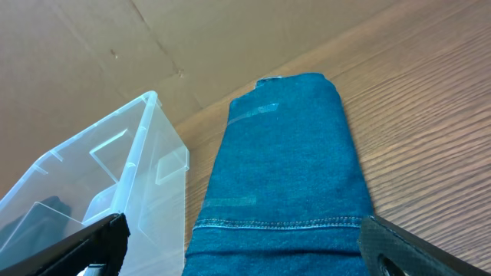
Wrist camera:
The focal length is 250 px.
Query: What's the fingertip-to-target distance if the target is the folded blue jeans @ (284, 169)? Roughly is fine. Answer in a sentence.
Result: Measured from the fingertips, the folded blue jeans are 7 in away.
